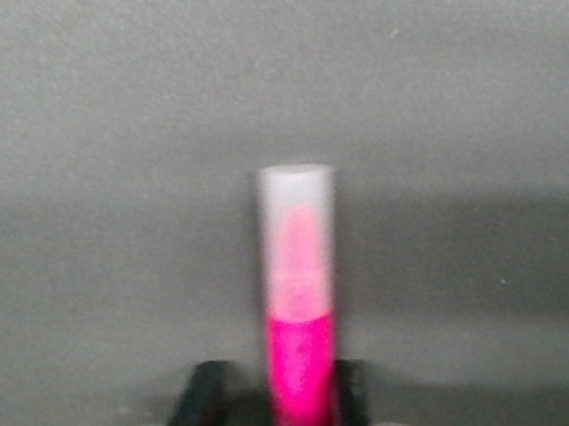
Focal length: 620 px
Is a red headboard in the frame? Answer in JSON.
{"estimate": false}
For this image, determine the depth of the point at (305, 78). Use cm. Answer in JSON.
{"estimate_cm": 14.4}
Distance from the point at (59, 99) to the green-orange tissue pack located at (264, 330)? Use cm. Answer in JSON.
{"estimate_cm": null}
